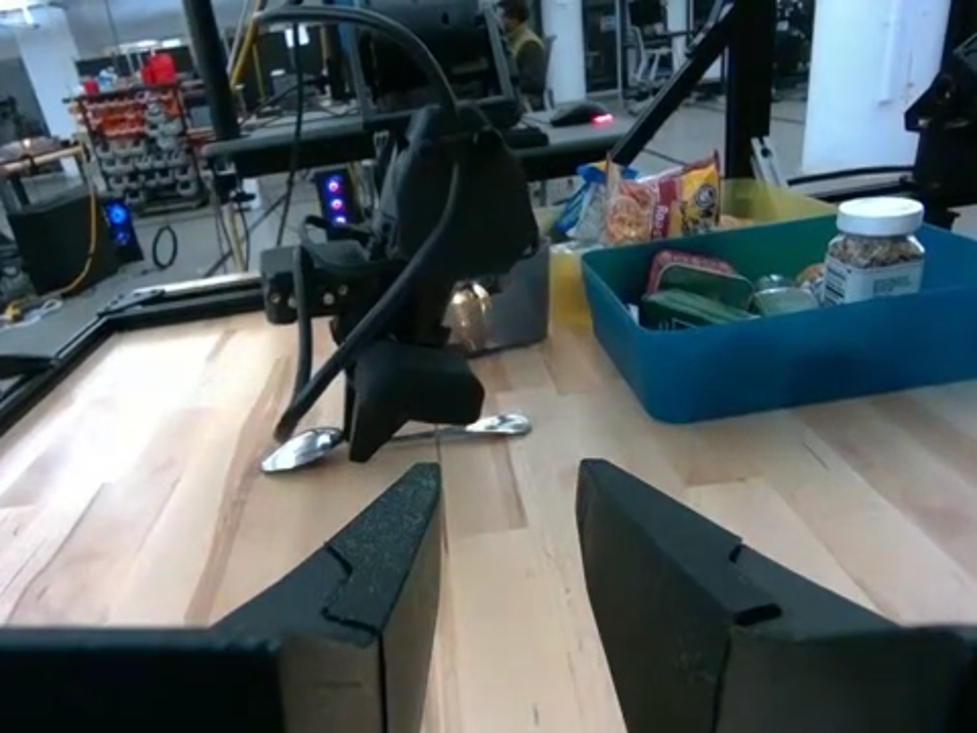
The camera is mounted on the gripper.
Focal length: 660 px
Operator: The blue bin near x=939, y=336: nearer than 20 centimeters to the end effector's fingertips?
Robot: no
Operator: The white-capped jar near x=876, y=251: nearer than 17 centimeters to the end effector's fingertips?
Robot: no
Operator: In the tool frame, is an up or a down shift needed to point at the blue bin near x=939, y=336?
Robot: down
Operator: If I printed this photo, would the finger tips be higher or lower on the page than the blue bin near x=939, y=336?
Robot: lower
